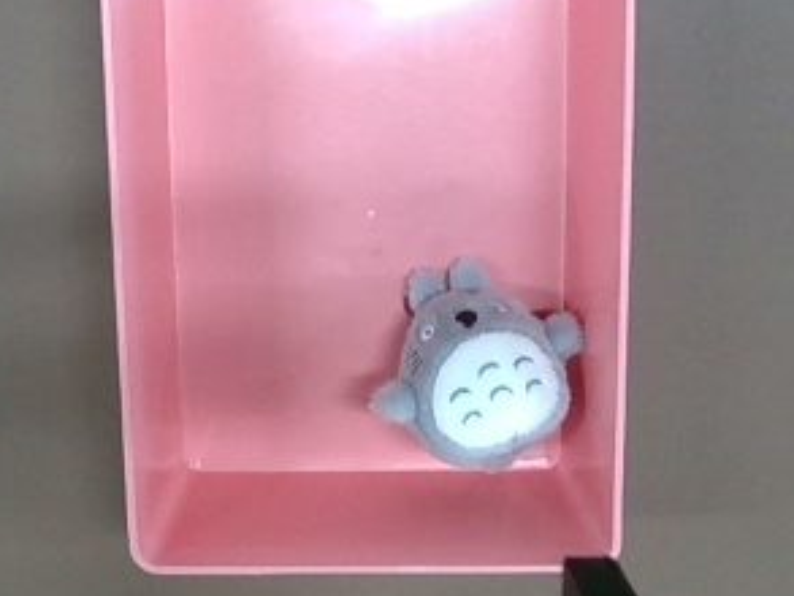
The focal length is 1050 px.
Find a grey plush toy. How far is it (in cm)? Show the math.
Pixel: (483, 388)
Endpoints: (452, 461), (503, 295)
Apparent size = sqrt((503 - 452)^2 + (461 - 295)^2) = 174 px
Physical size: about 9.0 cm
Depth = focal length * physical size / apparent size = 1050 * 9.0 / 174 = 54.3 cm
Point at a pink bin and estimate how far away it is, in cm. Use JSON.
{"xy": [361, 96], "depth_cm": 57.4}
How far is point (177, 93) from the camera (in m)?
0.58
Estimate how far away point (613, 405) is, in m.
0.51
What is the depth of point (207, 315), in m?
0.60
